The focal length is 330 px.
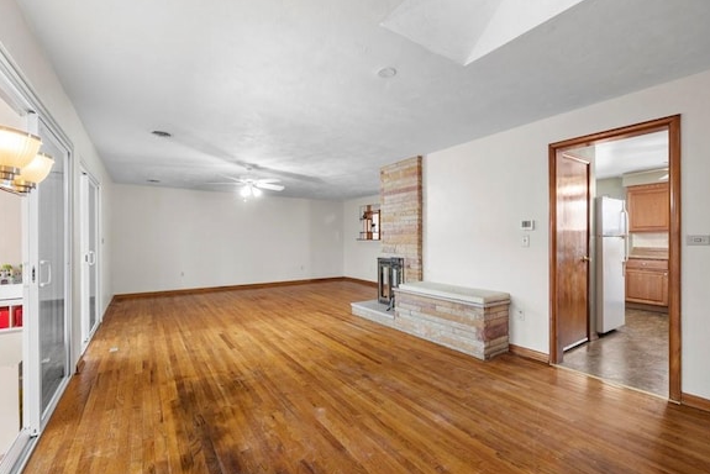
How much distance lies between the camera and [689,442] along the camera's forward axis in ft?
6.97

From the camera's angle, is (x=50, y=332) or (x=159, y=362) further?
(x=159, y=362)

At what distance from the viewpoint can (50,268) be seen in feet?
8.23

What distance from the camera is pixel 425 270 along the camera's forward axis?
5.07 m

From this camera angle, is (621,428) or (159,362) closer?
(621,428)

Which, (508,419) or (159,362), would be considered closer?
(508,419)

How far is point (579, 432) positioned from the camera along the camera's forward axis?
224 centimetres

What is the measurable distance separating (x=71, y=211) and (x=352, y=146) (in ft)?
10.3

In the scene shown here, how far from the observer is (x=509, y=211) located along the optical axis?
152 inches

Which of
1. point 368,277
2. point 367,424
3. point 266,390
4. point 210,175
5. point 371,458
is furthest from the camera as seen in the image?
point 368,277

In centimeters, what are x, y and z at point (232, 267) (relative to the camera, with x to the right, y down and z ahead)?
(-319, 79, 846)

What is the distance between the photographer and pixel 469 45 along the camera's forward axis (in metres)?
2.25

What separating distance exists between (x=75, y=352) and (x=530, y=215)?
16.1 feet

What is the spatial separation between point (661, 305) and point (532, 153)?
4.38 meters

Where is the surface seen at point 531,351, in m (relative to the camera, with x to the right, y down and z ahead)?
(1.96, 1.27, 3.63)

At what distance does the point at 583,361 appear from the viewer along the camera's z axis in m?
3.52

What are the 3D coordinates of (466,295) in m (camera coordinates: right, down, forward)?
(1.30, 0.69, 3.82)

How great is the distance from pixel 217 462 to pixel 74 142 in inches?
125

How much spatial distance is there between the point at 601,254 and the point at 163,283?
846cm

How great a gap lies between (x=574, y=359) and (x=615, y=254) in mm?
1889

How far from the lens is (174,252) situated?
776cm

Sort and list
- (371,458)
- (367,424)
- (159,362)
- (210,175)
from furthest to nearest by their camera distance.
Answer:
(210,175) → (159,362) → (367,424) → (371,458)

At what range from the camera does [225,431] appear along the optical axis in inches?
88.5
